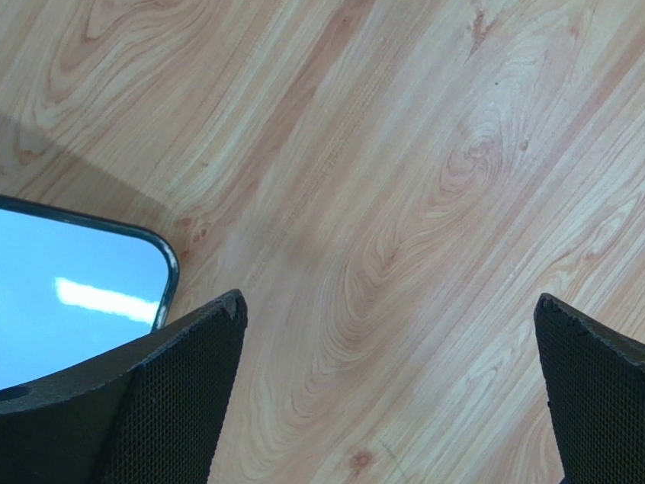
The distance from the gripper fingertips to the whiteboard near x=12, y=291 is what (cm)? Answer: Around 18.7 centimeters to the whiteboard near x=12, y=291.
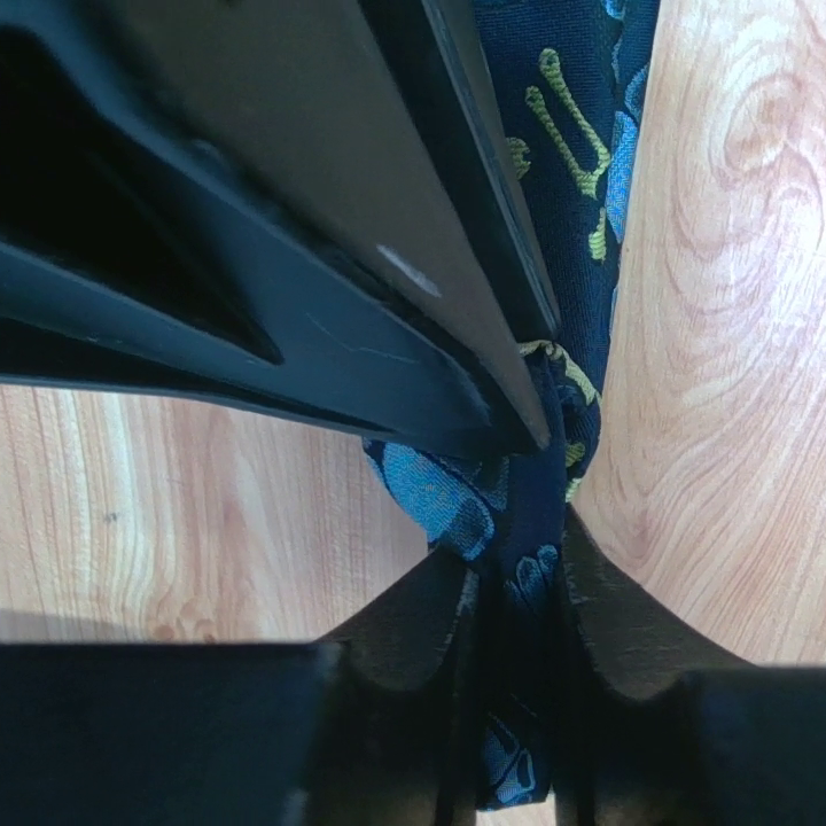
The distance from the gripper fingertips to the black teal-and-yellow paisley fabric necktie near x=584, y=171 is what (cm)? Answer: Around 6.8 centimeters to the black teal-and-yellow paisley fabric necktie near x=584, y=171.
